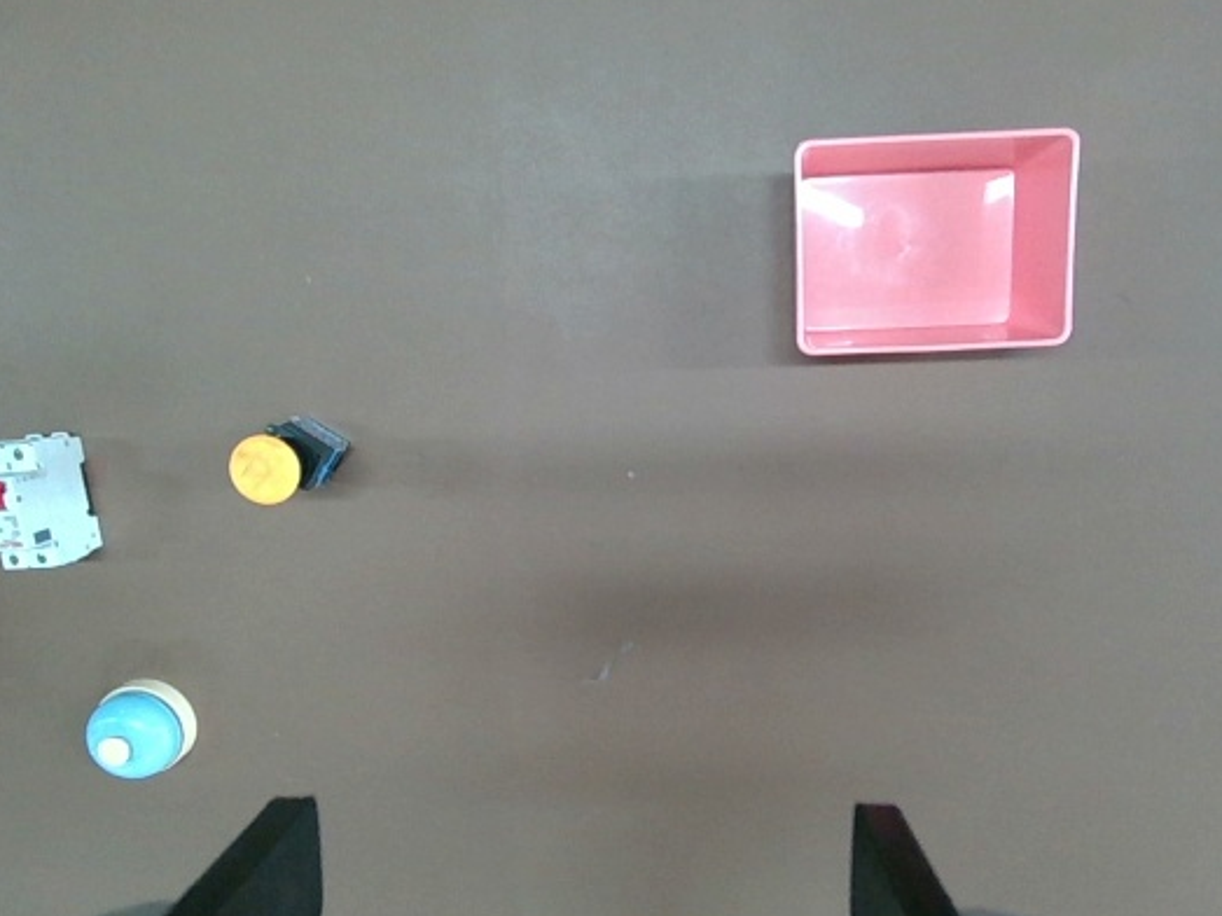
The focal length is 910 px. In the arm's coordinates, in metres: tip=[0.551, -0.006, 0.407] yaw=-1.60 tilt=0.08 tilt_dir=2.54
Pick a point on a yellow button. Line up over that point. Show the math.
Yellow button: pixel (262, 463)
Going straight down, the gripper lands at: (659, 472)
Gap right in the picture ~ -0.213 m
Gap up in the picture ~ 0.020 m
Picture right, in the arm's axes = (cos(yaw), sin(yaw)) = (cos(-1.60), sin(-1.60)) = (-0.029, -1.000)
Picture up, in the arm's axes = (-sin(yaw), cos(yaw)) = (1.000, -0.029)
Move = gap right * picture right + gap up * picture up = -0.213 * (-0.029, -1.000) + 0.020 * (1.000, -0.029) = (0.026, 0.212) m
New position = tip + move = (0.551, -0.006) + (0.026, 0.212) = (0.577, 0.206) m
Distance to move = sqrt(0.026**2 + 0.212**2) = 0.214 m
Lined up before moving (within 0.02 m)? 0.214 >= 0.02, so no
